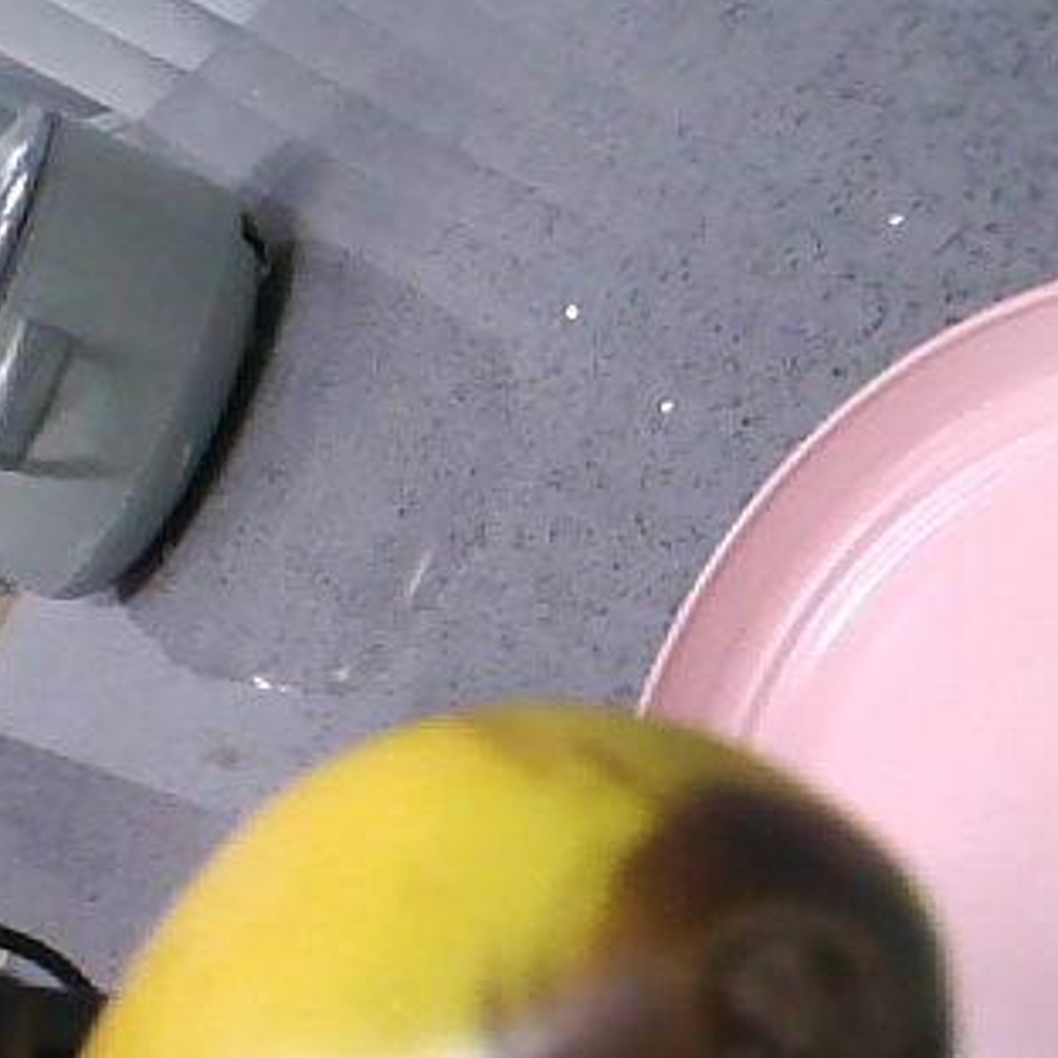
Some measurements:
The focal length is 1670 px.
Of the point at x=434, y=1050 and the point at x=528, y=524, the point at x=528, y=524 is lower.
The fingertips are 0.192 m off the counter.
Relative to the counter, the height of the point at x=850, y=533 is 0.016 m.
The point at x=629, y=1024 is 0.201 m above the counter.
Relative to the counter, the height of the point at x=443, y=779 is 0.207 m.
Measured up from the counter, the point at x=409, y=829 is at 0.208 m.
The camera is 0.247 m above the counter.
